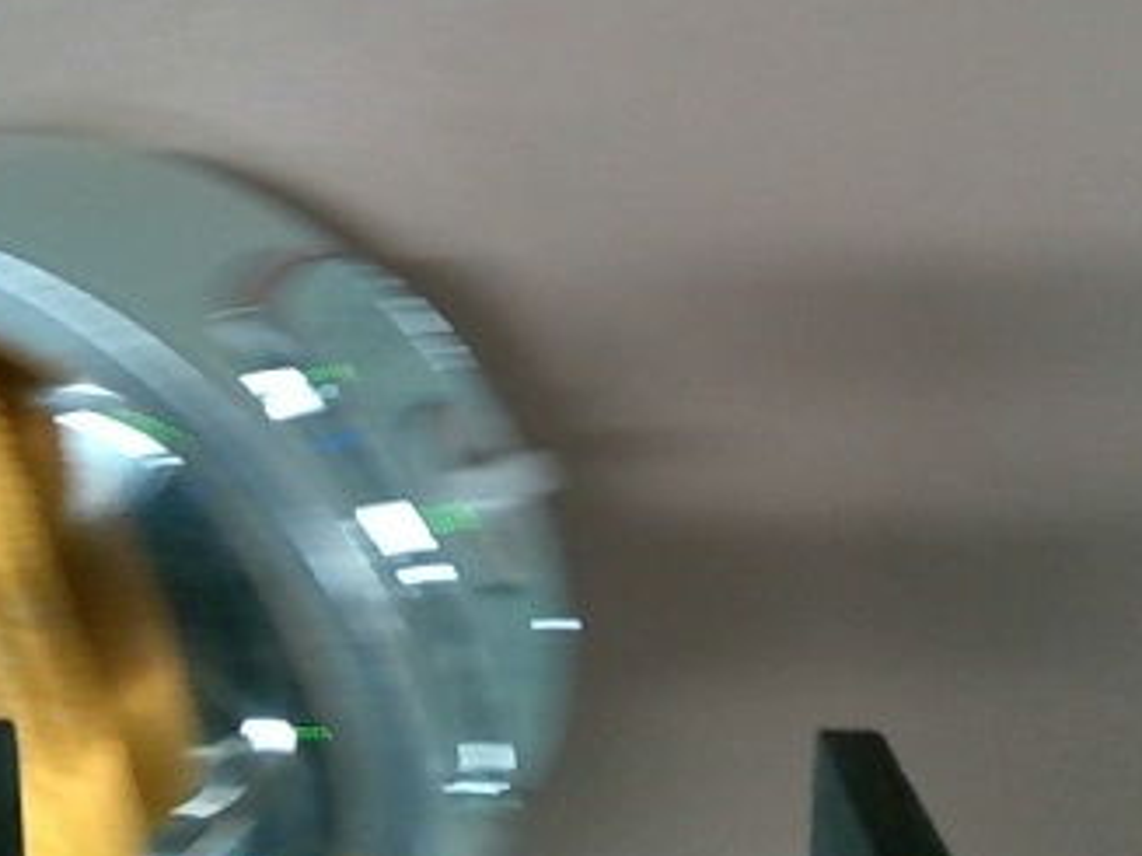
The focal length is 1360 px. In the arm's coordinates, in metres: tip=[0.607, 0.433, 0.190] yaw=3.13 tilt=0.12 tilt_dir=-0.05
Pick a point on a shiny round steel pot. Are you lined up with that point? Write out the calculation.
Shiny round steel pot: at (406, 585)
Spot straight below the gripper: (556, 419)
Offset right in the picture: about -0.017 m
Offset up in the picture: about -0.003 m
Picture right, in the arm's axes = (cos(yaw), sin(yaw)) = (cos(3.13), sin(3.13)) = (-1.000, 0.012)
Picture up, in the arm's axes = (-sin(yaw), cos(yaw)) = (-0.012, -1.000)
Move = offset right * picture right + offset up * picture up = -0.017 * (-1.000, 0.012) + (-0.003) * (-0.012, -1.000) = (0.017, 0.003) m
Goal = tip + move = (0.607, 0.433) + (0.017, 0.003) = (0.624, 0.436) m
Distance to move = sqrt(0.017^2 + 0.003^2) = 0.017 m
Lined up (within 0.02 m)? 0.017 < 0.02, so yes
